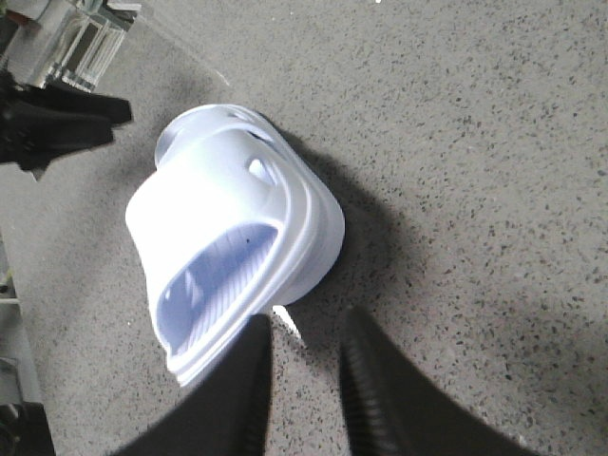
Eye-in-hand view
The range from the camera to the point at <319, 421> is 9.9 in.
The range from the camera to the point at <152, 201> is 10.2 in.
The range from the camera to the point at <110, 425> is 14.7 in.
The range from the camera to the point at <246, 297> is 8.3 in.
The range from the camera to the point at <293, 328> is 11.3 in.
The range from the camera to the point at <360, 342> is 3.7 in.
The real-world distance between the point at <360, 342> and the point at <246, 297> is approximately 4.9 in.
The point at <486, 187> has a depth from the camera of 9.4 in.
